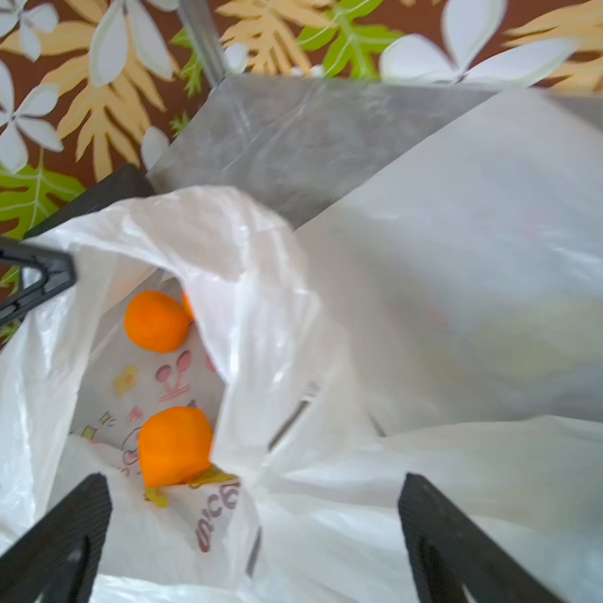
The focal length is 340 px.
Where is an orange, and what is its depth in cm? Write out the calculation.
Pixel: (155, 319)
Opposite edges: (126, 311), (187, 332)
Span in pixels = sqrt((187 - 126)**2 + (332 - 311)**2) = 65 px
Real span ~ 7.2 cm
Distance from the camera = focal length * real span / span in pixels = 340 * 7.2 / 65 = 37.7 cm
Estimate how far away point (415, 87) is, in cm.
47.3
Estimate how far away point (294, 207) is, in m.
0.454
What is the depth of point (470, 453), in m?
0.214
